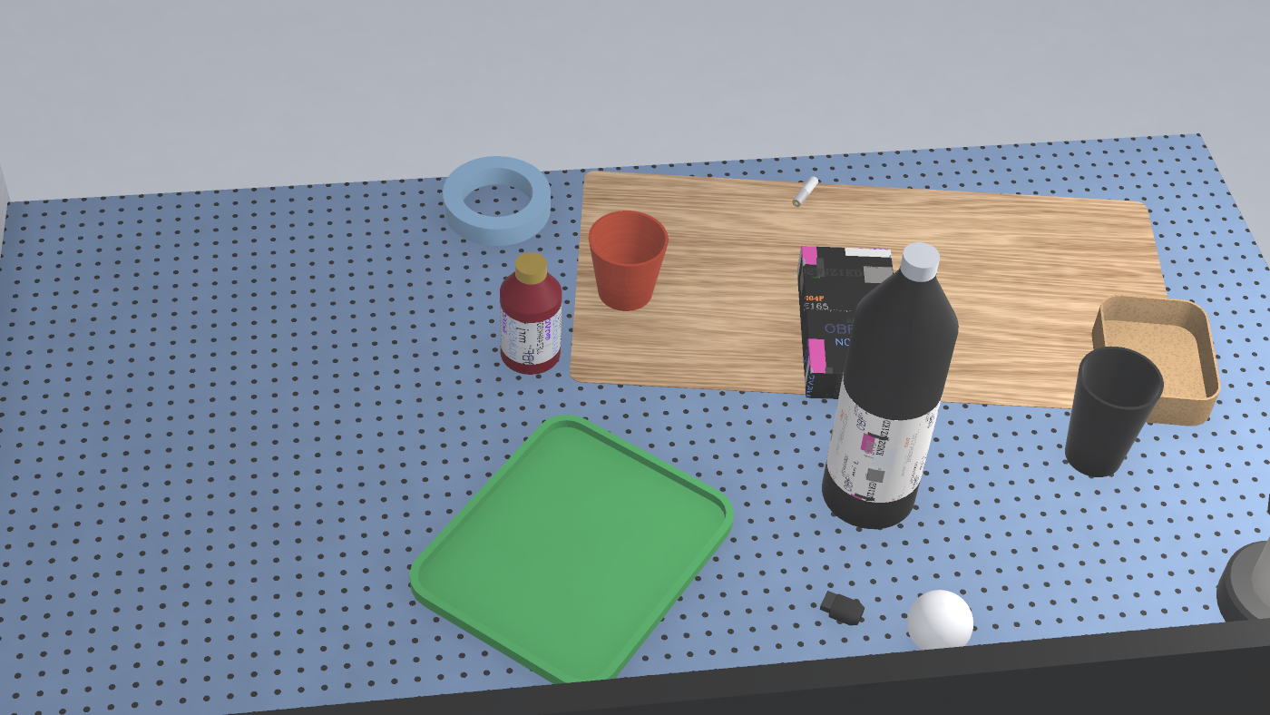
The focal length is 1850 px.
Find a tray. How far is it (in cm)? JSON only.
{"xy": [572, 552], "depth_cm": 167.3}
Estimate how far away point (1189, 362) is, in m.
1.86
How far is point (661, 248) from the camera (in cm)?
185.8
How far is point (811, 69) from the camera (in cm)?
345.4
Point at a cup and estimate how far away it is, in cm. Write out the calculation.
Location: (627, 258)
Edge pixels: (628, 210), (628, 310)
Apparent size = 310 − 210 = 100 px
Actual size ≈ 10.1 cm
Depth = focal length × actual size / apparent size = 1850 × 10.1 / 100 = 186.8 cm
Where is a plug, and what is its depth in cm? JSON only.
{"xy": [842, 608], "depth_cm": 163.3}
